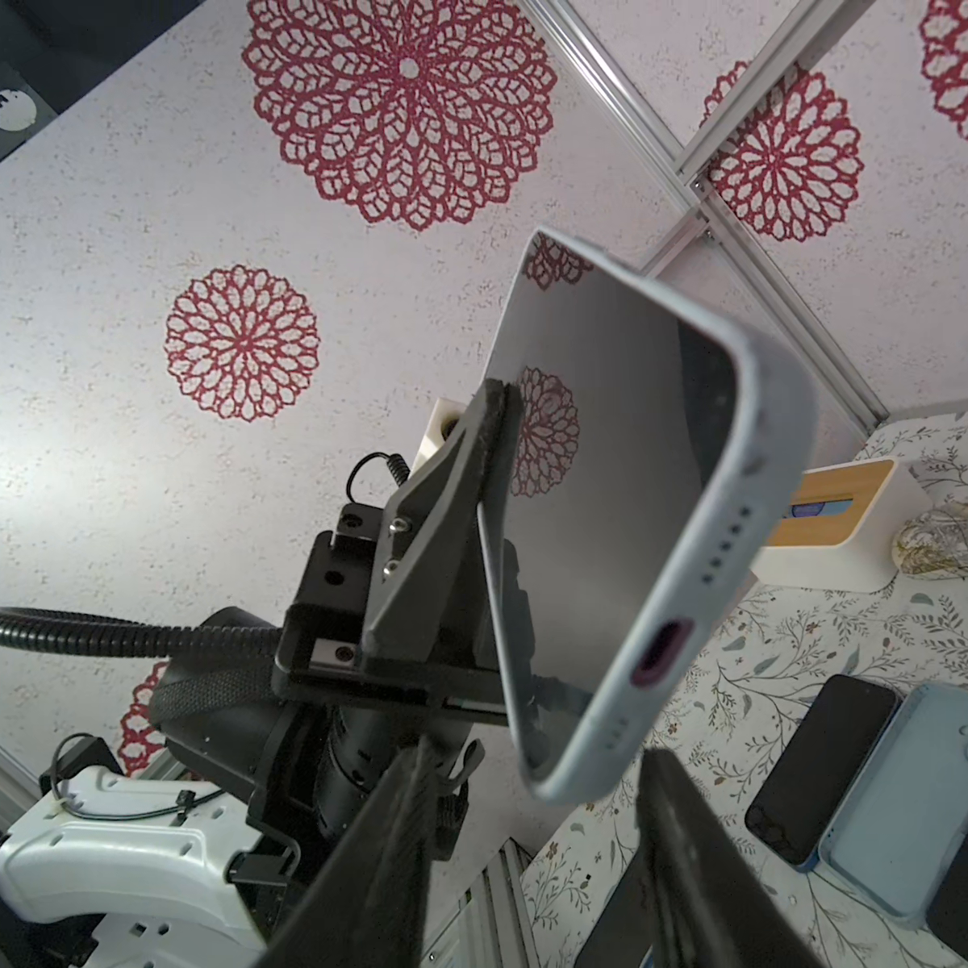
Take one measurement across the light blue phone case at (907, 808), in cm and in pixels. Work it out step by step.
Physical size ~ 15.2 cm
Edges: (863, 898), (966, 690)
Size in the image = sqrt((966 - 863)**2 + (898 - 690)**2) = 232 px
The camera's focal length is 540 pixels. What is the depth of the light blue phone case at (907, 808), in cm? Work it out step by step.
Depth = focal length * physical size / size in the image = 540 * 15.2 / 232 = 35.4 cm
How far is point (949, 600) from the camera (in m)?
0.454
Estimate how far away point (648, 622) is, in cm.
6.5
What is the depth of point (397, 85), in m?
0.678
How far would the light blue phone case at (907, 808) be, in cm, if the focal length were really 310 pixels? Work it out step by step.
Depth = focal length * physical size / size in the image = 310 * 15.2 / 232 = 20.3 cm
